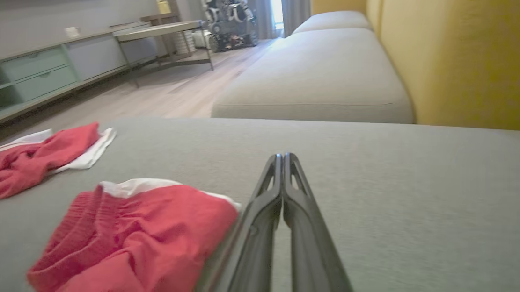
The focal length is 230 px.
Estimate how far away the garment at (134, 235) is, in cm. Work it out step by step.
Actual size: about 15.8 cm
Edges: (52, 235), (223, 235)
Size in the image = 223 - 52 = 171 px
Depth = focal length * actual size / size in the image = 230 * 15.8 / 171 = 21.3 cm
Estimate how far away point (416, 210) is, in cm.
22.8
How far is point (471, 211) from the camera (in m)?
0.22
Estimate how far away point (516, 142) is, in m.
0.32
